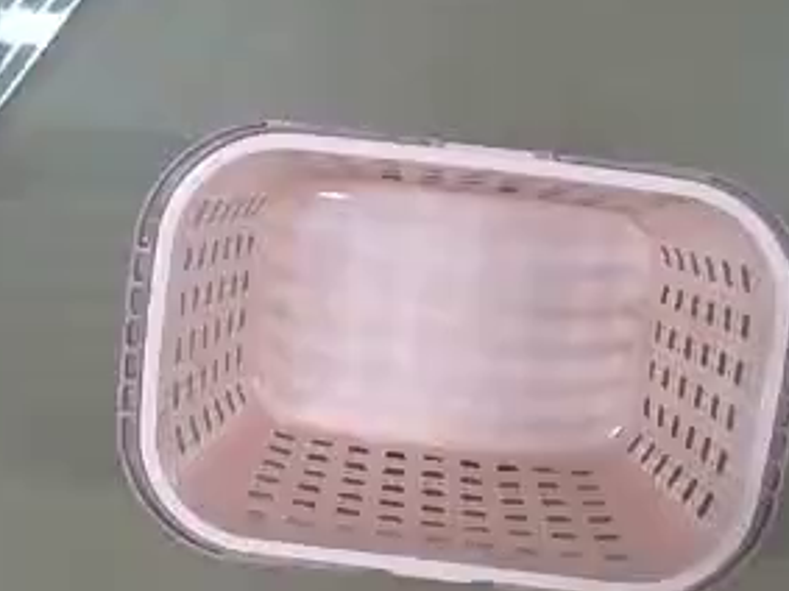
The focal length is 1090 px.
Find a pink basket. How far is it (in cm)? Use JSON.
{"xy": [433, 361], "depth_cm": 65.2}
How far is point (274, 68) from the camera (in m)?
0.63
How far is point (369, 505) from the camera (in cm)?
56.4
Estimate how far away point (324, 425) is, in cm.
65.8
